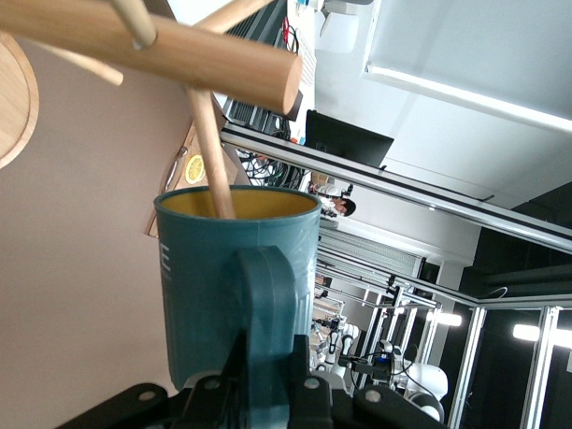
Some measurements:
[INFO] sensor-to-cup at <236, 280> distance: 141 mm
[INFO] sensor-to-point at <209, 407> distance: 101 mm
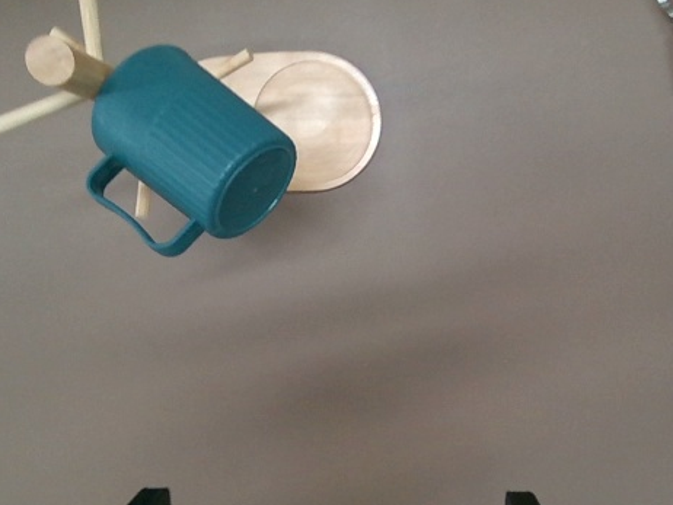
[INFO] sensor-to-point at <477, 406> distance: 620 mm
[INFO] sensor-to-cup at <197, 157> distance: 322 mm
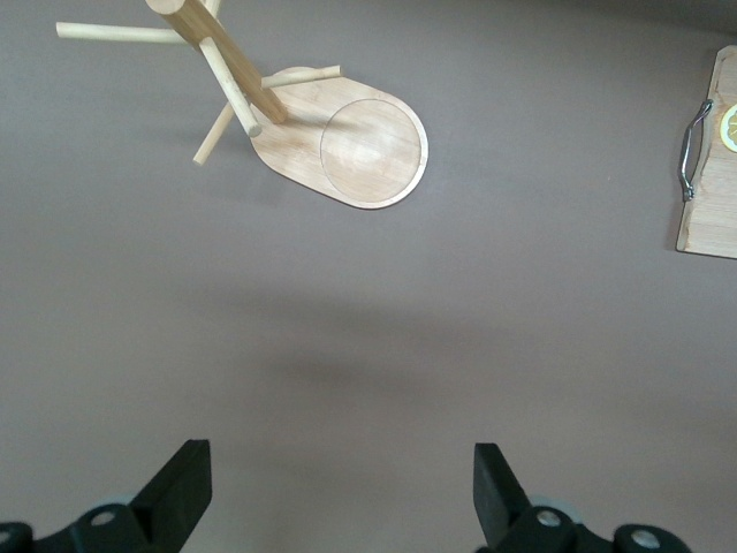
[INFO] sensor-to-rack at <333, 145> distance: 531 mm
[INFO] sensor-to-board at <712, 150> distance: 515 mm
